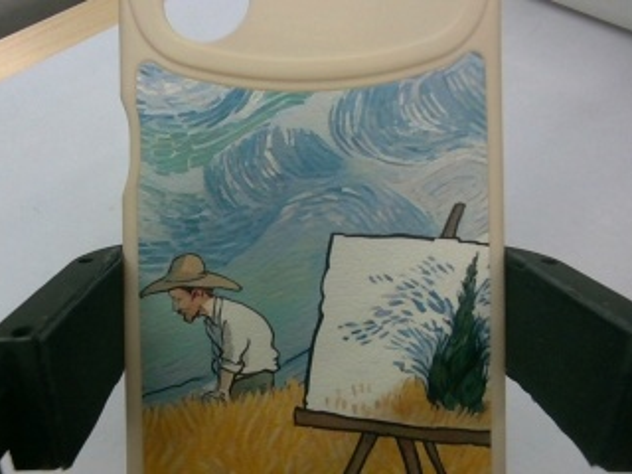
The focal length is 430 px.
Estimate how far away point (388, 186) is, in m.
0.079
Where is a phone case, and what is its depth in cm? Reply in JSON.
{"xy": [313, 239], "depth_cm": 7.9}
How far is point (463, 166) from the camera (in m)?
0.079
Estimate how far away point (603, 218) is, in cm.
21.2
